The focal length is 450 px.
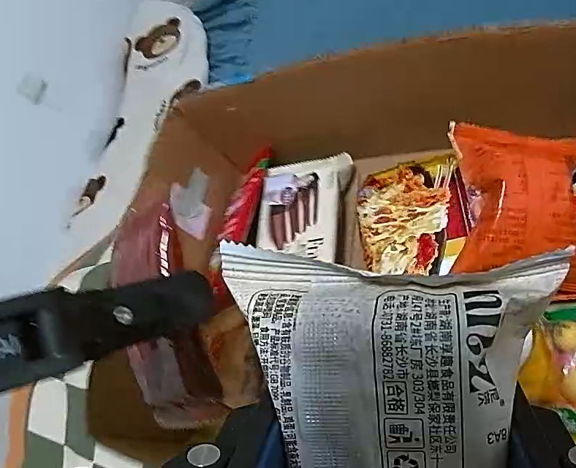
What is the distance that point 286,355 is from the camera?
0.095 metres

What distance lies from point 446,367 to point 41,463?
1.651ft

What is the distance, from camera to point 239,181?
14.74 inches

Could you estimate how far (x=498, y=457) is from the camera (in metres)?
0.081

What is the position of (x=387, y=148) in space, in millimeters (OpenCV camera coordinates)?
(68, -59, 305)

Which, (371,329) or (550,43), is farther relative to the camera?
(550,43)

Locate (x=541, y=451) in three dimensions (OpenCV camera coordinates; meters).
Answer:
(0.046, 0.043, 0.070)

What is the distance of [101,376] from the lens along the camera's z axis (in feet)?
0.795

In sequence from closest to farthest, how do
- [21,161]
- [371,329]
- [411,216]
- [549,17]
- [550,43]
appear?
[371,329] → [550,43] → [411,216] → [549,17] → [21,161]

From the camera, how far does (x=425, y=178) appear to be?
263mm

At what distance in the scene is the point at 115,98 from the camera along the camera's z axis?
4.009 ft

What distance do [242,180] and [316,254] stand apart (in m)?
0.122

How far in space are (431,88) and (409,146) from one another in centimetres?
5.6

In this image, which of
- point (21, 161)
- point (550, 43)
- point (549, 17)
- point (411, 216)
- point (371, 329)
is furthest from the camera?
point (21, 161)

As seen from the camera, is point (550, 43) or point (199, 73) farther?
point (199, 73)

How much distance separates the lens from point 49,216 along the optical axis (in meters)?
1.006

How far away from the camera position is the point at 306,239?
0.291m

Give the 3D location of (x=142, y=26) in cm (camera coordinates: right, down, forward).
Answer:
(-46.4, -60.3, 121.3)

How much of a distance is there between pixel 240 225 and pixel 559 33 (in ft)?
0.767

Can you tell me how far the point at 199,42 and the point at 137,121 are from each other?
0.958 ft

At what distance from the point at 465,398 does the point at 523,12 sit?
86.2cm

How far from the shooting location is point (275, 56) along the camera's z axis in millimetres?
1060

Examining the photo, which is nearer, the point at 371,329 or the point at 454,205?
the point at 371,329
